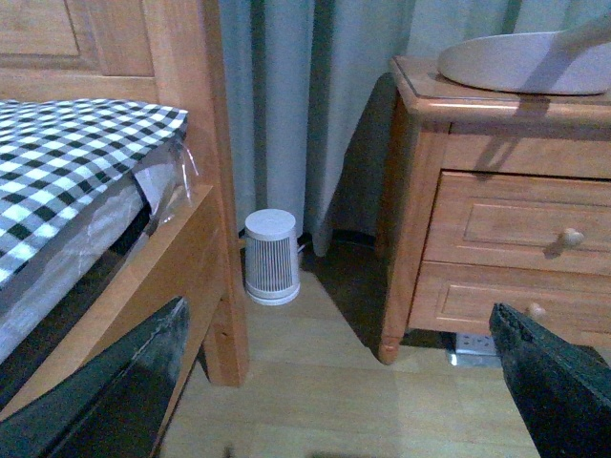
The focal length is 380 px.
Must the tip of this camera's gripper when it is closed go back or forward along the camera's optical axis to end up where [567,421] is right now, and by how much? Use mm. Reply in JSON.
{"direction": "back", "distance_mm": 27}

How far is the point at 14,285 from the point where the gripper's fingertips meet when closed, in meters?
0.209

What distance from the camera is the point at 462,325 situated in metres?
0.592

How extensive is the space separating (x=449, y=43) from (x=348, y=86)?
201 millimetres

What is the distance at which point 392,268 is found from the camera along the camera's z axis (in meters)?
0.588

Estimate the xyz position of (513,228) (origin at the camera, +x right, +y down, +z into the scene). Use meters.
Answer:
(0.270, -0.007, 0.491)

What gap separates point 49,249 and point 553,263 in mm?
561

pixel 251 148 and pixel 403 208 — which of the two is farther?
pixel 251 148

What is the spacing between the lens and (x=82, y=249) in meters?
0.268

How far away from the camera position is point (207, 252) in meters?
0.443

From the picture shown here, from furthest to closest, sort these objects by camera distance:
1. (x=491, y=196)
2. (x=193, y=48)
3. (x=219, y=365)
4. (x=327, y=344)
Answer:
(x=327, y=344) → (x=219, y=365) → (x=491, y=196) → (x=193, y=48)

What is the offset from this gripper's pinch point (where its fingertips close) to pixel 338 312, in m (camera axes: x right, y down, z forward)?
(0.065, 0.151, 0.741)

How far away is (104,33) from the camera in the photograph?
0.367 meters

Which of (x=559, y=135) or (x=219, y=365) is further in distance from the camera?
(x=219, y=365)

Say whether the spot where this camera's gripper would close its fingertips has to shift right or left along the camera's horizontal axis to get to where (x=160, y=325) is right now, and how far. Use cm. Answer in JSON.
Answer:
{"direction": "left", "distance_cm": 4.2}

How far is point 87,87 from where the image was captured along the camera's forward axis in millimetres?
386

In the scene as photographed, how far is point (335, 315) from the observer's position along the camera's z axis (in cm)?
83.4

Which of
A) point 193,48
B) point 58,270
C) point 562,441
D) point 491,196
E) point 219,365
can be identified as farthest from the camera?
point 219,365

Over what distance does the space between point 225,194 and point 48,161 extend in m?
0.242

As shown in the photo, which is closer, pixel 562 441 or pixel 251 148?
pixel 562 441

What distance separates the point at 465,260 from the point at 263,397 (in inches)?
16.26

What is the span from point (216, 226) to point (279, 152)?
1.296ft

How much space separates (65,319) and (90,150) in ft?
0.395

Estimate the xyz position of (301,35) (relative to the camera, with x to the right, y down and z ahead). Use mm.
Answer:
(-7, -372, 709)

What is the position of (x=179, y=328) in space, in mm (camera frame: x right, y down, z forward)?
(-31, 23, 93)

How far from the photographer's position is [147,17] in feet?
1.147

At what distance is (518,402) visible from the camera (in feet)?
0.286
